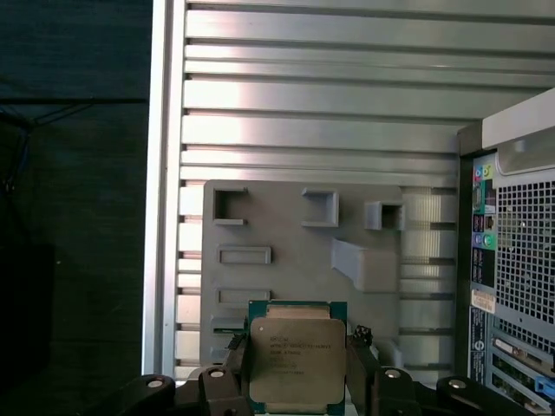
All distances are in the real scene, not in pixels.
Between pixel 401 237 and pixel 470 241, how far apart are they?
7.1 centimetres

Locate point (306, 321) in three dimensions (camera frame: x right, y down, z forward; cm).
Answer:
(1.3, 4.9, 15.4)

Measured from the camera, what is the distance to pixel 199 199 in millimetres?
381

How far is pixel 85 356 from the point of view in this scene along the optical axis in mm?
1202

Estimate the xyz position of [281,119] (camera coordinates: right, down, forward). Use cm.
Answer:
(0.5, -10.4, 38.3)

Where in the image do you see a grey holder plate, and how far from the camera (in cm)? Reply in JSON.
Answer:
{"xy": [286, 229], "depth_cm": 37.6}

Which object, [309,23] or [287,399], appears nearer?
[287,399]

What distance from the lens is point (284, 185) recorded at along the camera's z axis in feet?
1.235

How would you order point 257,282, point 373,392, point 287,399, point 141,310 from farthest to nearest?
point 141,310
point 257,282
point 287,399
point 373,392

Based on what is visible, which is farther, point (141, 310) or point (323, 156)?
point (141, 310)

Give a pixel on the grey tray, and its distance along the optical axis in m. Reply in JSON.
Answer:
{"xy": [295, 243], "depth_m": 0.376}

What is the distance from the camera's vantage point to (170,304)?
0.379 meters

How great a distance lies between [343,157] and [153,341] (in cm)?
29.5

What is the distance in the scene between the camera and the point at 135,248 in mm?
1208

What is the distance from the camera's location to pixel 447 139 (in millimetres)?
386

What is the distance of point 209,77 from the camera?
15.15 inches

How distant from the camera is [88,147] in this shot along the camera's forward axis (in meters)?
1.217

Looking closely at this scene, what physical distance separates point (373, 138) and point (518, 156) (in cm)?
13.8

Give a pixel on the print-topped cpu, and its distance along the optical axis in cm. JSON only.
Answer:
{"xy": [297, 368], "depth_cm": 15.3}

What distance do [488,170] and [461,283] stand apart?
0.403 feet
